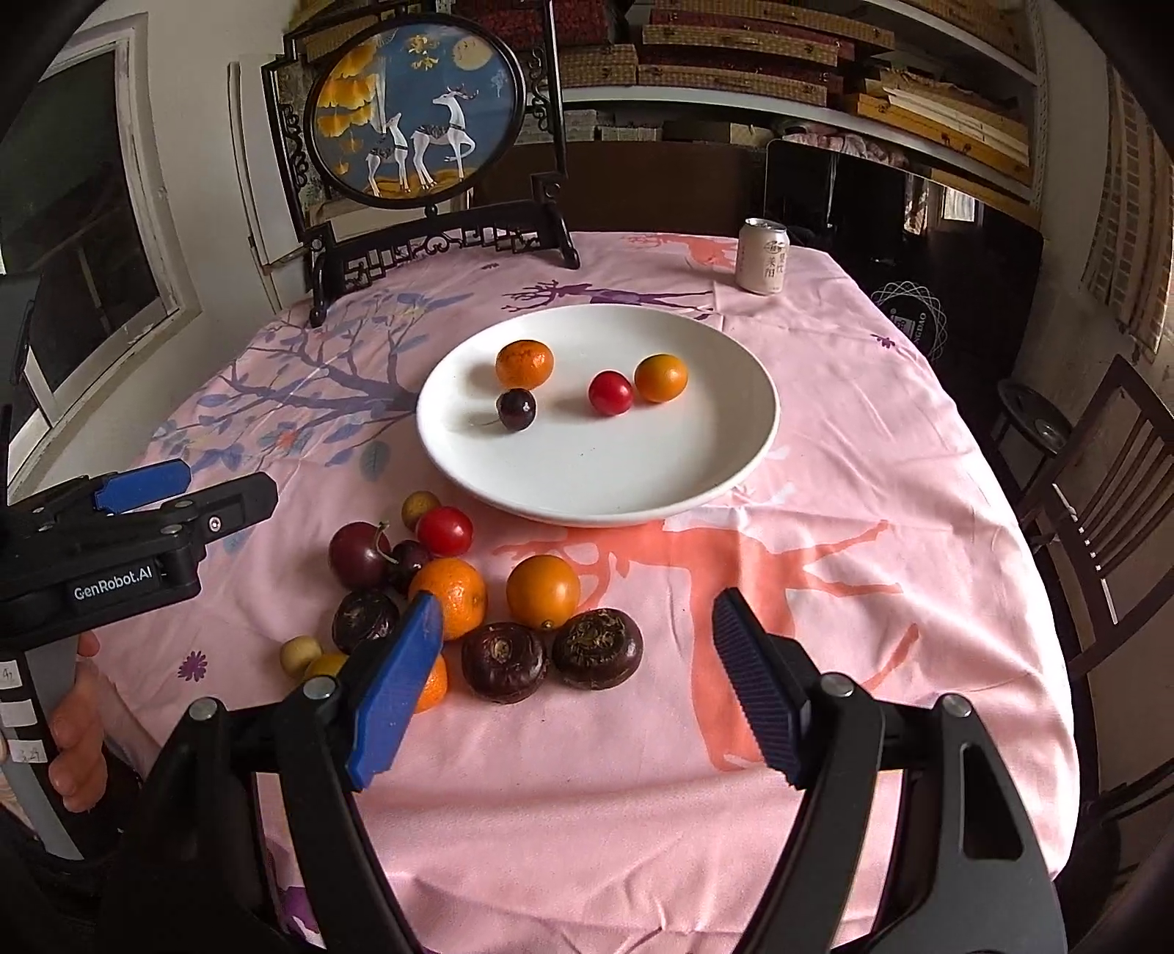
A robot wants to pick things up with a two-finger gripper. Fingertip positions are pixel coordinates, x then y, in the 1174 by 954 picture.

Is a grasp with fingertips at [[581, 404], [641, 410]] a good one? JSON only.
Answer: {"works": true}

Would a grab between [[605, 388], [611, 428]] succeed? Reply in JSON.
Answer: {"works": true}

